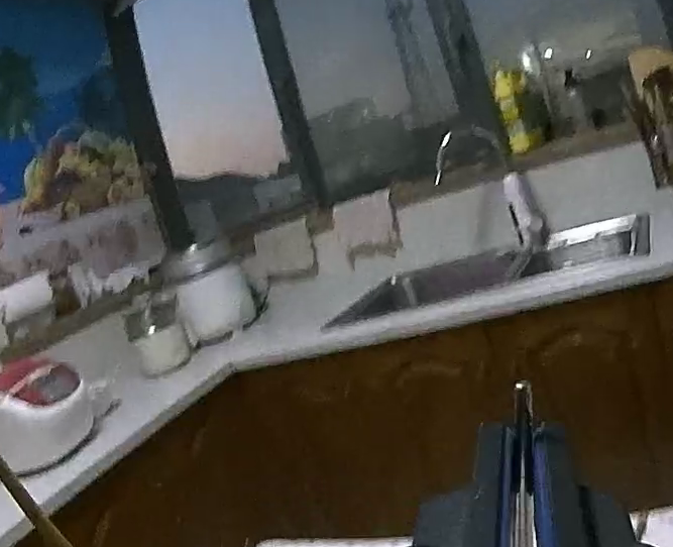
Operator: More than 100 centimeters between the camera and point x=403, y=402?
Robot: yep
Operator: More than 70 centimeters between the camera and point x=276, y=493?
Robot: yep
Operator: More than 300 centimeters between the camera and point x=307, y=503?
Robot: nope
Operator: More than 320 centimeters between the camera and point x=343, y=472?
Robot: nope
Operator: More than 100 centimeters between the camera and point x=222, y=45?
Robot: yep
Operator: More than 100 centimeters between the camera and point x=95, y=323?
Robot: yep
